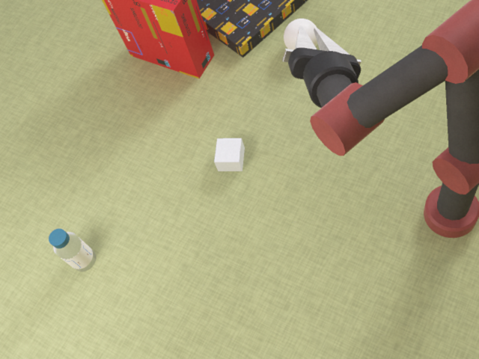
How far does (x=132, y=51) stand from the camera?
123.8 centimetres

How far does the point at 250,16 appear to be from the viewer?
1.209 meters

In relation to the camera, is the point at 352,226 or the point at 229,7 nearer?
the point at 352,226

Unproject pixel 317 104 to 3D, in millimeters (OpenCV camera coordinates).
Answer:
(107, -103, 818)

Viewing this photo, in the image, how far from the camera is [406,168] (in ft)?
3.386

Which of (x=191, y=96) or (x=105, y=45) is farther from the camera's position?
(x=105, y=45)

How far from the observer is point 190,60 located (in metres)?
1.152

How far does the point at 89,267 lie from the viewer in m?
1.044

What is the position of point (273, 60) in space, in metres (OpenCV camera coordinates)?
(0.067, -0.237, 1.189)

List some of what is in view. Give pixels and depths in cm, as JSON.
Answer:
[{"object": "bottle", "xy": [72, 250], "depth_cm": 98.1}]

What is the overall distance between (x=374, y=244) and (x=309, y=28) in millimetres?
428

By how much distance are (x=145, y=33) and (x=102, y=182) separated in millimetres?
295

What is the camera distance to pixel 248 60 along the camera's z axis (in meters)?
1.199

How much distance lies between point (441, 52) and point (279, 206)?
0.462 metres

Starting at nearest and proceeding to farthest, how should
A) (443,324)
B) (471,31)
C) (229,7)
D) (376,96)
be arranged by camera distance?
(471,31) → (376,96) → (443,324) → (229,7)

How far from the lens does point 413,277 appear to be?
3.099ft

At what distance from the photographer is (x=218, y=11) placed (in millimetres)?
1230

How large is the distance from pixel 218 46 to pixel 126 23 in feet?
0.638
